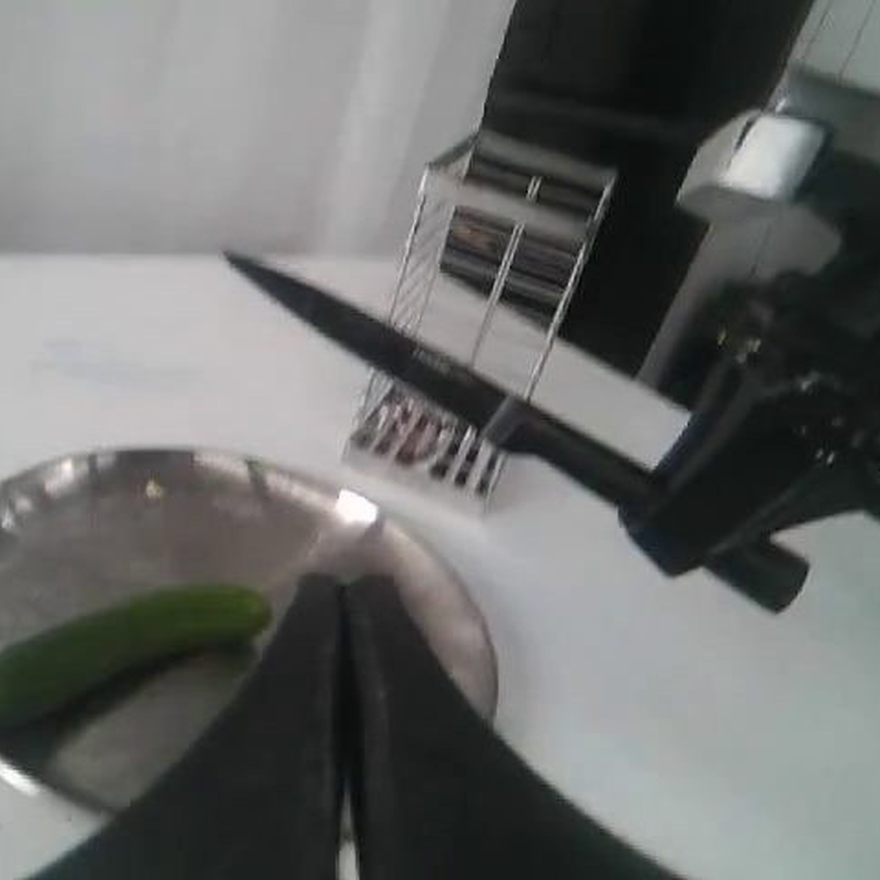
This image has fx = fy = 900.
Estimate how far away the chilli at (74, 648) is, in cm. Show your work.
Actual span ≈ 3.2 cm
Endpoints: (64, 621), (91, 693)
Span in the image = √((91 − 64)² + (693 − 621)²) = 77 px
Depth = focal length × actual span ÷ span in the image = 900 × 3.2 ÷ 77 = 37.4 cm
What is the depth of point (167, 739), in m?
0.347
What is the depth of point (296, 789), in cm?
7.0
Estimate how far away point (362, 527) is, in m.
0.488
